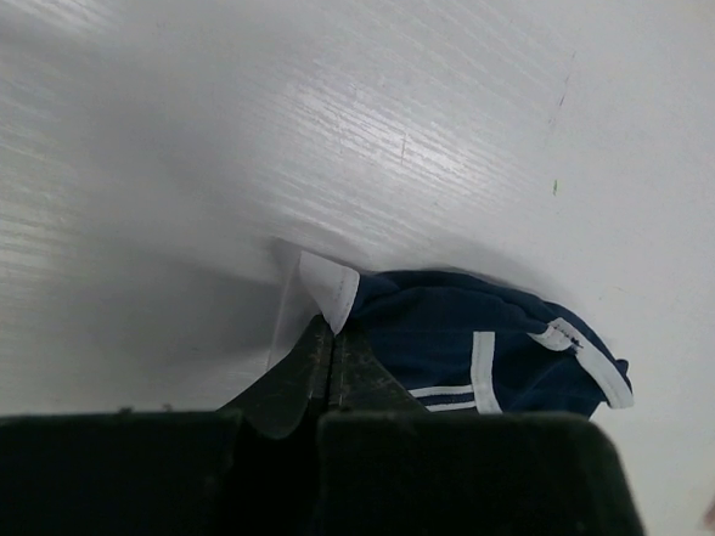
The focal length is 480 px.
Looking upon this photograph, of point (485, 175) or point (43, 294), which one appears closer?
point (43, 294)

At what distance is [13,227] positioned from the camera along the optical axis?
107 millimetres

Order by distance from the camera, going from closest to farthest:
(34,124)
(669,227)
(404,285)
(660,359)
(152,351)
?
(34,124), (152,351), (404,285), (669,227), (660,359)

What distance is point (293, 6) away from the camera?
114 millimetres

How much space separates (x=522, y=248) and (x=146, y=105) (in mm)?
129

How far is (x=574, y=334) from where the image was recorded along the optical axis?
18.5 centimetres

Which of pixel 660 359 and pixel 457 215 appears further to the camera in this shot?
pixel 660 359

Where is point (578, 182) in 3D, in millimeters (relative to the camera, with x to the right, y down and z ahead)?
(80, -31, 172)

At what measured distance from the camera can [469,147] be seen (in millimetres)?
148

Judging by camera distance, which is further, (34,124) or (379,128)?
(379,128)

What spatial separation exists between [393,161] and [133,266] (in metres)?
0.077

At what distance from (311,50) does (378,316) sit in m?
0.078

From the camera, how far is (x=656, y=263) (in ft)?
0.680

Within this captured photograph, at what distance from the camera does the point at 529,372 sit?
0.603ft

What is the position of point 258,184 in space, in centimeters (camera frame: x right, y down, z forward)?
(-2.6, -2.2, 12.6)

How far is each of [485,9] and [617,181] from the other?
0.286ft

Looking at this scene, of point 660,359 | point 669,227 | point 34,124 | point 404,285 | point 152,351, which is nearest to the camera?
point 34,124

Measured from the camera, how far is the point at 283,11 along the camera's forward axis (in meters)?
0.113

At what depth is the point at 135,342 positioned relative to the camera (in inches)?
5.05

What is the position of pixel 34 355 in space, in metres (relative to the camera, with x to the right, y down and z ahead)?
(-0.082, 0.022, 0.119)

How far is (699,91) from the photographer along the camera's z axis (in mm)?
179

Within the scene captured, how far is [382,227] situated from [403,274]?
1.8 centimetres

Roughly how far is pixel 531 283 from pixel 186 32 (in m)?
0.142
